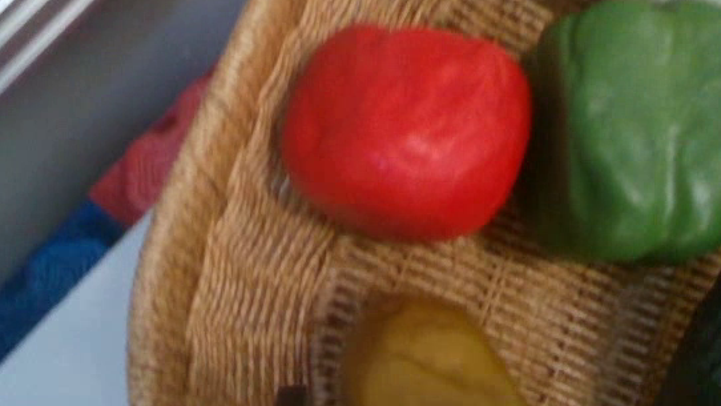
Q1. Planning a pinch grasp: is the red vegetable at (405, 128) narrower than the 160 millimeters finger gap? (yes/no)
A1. Yes.

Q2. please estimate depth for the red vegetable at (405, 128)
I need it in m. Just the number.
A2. 0.230

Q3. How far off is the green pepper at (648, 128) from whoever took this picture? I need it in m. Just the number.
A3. 0.231

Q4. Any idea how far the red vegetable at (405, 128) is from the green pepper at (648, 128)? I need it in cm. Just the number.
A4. 6.9

